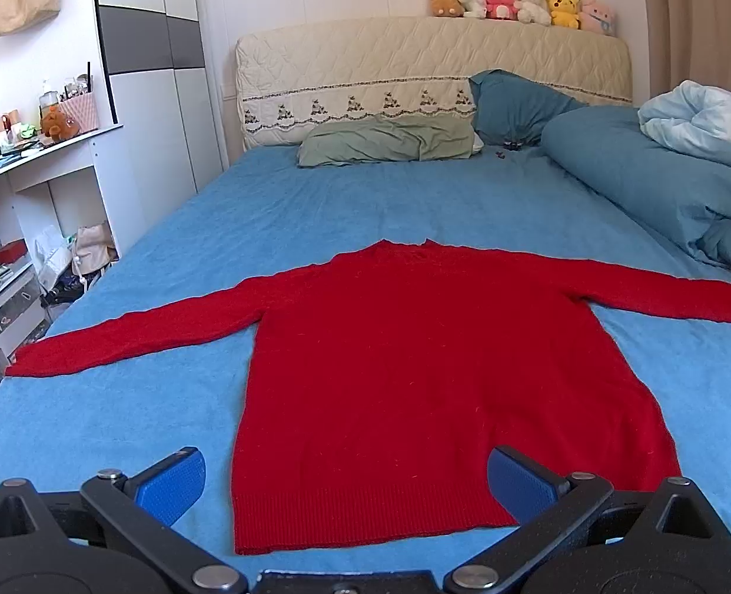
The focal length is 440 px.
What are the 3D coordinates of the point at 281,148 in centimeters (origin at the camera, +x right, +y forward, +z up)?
(-34.5, 176.1, 63.6)

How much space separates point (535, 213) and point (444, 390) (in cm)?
64.3

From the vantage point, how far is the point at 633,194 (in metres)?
0.843

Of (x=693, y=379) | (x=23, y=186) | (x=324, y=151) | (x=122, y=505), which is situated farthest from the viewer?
(x=324, y=151)

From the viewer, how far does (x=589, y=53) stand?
1.556 metres

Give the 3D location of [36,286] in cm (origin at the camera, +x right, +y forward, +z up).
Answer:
(-101.7, 108.9, 7.0)

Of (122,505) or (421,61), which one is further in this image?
(421,61)

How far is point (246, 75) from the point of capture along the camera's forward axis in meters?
1.739

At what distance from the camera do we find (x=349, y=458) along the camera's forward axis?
14.46 inches

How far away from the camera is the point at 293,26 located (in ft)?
5.452

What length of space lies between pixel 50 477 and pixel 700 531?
50.5cm

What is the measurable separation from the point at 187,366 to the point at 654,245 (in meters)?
0.853

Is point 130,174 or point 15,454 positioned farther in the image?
point 130,174

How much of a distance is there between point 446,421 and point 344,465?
4.24 inches

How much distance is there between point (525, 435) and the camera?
37.4 cm

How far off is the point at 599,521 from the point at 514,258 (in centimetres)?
67.7

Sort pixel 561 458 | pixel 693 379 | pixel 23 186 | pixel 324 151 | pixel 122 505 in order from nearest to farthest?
pixel 122 505 → pixel 561 458 → pixel 693 379 → pixel 23 186 → pixel 324 151

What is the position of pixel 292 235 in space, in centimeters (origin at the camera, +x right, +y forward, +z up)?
(-15.0, 89.8, 13.0)

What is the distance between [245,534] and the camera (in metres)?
0.294

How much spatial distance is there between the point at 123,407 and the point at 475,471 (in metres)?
0.391

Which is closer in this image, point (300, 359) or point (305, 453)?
point (305, 453)

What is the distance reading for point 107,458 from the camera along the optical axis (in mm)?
375

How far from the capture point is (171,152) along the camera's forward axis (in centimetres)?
148.9
